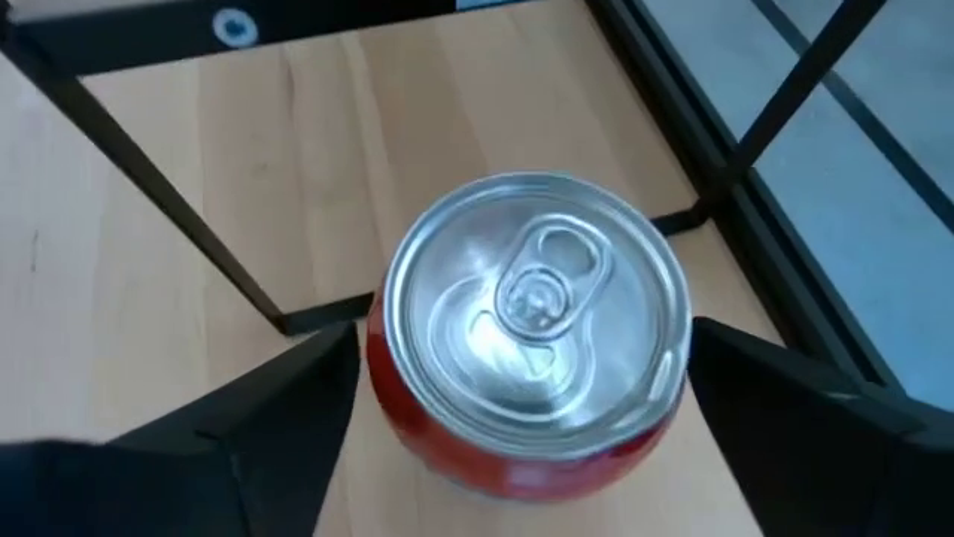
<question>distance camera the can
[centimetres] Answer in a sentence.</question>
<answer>I'd estimate 8.2 cm.</answer>
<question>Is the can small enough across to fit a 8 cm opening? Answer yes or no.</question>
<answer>yes</answer>
